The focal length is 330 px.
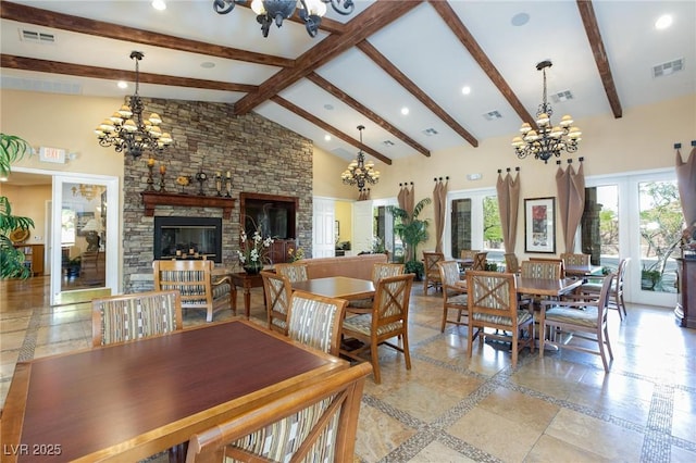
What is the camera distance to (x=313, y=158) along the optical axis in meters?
9.83

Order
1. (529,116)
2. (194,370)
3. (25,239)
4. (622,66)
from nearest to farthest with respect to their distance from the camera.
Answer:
(194,370), (622,66), (529,116), (25,239)

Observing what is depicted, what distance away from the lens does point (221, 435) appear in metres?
0.67

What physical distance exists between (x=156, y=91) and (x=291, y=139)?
346 cm

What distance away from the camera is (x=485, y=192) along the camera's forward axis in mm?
7855

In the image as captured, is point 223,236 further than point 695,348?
Yes

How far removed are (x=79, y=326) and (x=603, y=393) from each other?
614 centimetres

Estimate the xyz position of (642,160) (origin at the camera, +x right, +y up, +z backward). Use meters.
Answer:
(5.10, 1.23, -5.70)

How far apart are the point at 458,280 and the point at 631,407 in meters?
2.11

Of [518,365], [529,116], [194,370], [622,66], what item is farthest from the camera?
[529,116]

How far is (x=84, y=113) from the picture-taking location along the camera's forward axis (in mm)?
6258

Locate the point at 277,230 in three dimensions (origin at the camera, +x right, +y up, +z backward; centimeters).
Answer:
(-198, 2, -929)

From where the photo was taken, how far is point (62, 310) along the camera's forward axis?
5.57 metres

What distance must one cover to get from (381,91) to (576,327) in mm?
5243

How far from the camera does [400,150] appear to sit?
30.0 ft

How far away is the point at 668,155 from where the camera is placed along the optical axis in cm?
547

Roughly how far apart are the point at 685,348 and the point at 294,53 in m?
6.75

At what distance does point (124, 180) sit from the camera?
262 inches

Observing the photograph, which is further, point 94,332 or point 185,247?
point 185,247

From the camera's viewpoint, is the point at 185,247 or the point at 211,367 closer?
the point at 211,367

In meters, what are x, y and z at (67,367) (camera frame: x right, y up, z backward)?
(-1.14, -0.56, -1.34)

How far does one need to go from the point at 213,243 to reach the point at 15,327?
11.9 feet

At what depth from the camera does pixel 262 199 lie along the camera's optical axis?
860 centimetres
